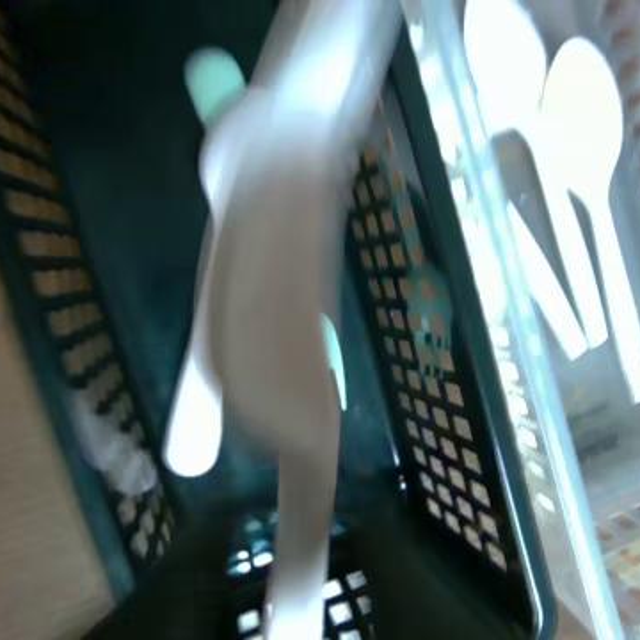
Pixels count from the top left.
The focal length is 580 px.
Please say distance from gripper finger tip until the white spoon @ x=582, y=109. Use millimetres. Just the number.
236

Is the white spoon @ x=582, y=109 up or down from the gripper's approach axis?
up

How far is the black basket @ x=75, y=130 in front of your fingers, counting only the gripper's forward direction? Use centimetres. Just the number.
16.3

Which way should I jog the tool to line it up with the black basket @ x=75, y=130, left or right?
left

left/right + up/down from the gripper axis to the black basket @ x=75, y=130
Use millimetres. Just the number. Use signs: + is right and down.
[-81, -40]

